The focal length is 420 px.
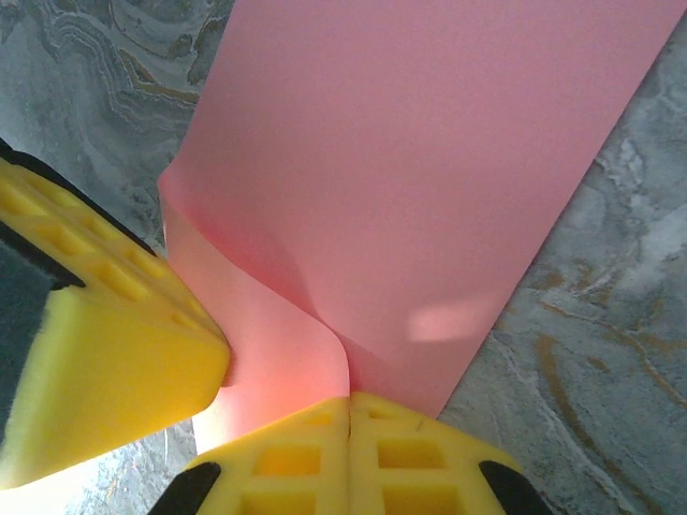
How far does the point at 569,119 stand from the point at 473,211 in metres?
0.024

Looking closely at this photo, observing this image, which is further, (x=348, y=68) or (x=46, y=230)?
(x=348, y=68)

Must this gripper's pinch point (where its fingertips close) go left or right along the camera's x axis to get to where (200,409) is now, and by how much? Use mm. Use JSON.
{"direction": "left", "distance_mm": 32}

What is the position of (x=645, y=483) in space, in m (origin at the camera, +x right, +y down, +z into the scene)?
(0.052, 0.039, 0.072)

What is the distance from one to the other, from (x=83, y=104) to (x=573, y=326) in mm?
163

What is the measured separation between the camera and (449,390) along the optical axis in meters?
0.087

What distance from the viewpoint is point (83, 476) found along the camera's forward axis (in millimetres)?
144

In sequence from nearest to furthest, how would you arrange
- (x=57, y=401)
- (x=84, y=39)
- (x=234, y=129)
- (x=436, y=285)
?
1. (x=57, y=401)
2. (x=436, y=285)
3. (x=234, y=129)
4. (x=84, y=39)

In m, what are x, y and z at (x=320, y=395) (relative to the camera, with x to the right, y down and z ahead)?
(-0.006, 0.031, 0.095)

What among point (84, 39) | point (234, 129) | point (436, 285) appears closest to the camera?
point (436, 285)

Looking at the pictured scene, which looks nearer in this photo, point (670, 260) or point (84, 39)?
point (670, 260)

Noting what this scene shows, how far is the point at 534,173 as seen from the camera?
0.080 metres

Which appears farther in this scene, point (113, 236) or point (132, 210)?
point (132, 210)

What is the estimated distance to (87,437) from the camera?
0.071 m

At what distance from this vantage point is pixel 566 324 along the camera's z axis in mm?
77

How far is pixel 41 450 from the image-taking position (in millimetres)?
67

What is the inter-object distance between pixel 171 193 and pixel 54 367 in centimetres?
7.0

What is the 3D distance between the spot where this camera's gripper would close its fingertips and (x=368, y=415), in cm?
1.4

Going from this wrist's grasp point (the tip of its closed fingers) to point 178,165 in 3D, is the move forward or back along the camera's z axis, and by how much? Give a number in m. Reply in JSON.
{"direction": "forward", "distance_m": 0.030}

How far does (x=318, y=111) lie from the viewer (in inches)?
3.99

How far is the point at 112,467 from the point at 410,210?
129mm

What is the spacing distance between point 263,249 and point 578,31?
8.1 cm

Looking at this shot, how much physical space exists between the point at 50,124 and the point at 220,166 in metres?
0.086

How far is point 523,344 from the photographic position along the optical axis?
0.264ft

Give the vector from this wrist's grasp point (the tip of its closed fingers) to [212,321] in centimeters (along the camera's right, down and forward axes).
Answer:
(-3.3, -2.0, 0.7)

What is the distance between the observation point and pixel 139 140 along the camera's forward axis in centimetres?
13.1

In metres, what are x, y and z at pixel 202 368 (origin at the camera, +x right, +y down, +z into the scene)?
(-0.030, 0.023, 0.087)
